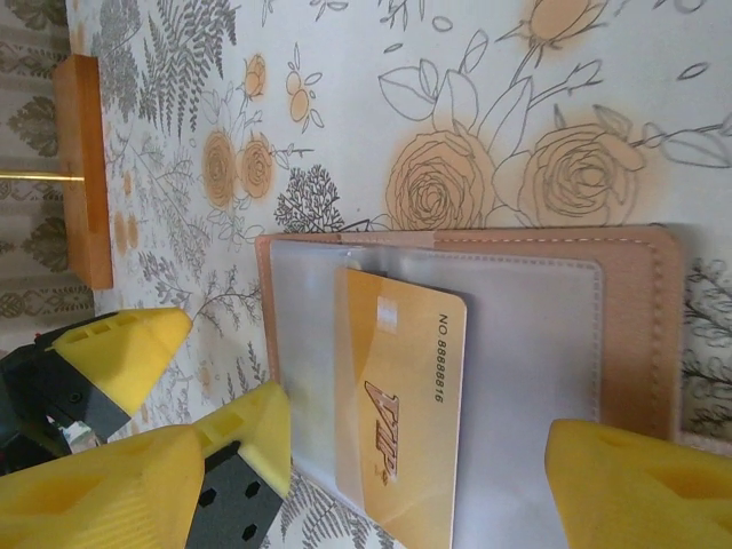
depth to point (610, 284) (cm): 9
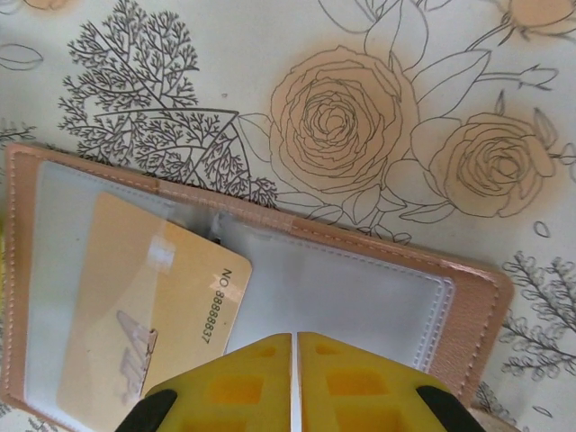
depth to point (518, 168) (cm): 9
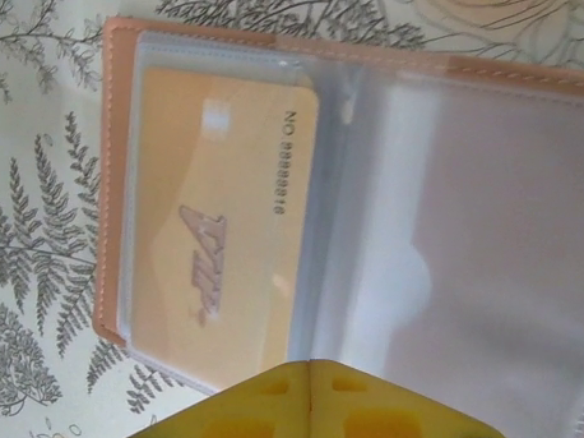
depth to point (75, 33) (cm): 16
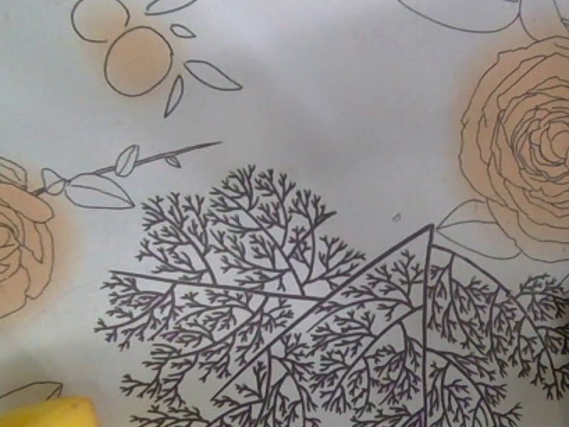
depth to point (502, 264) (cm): 10
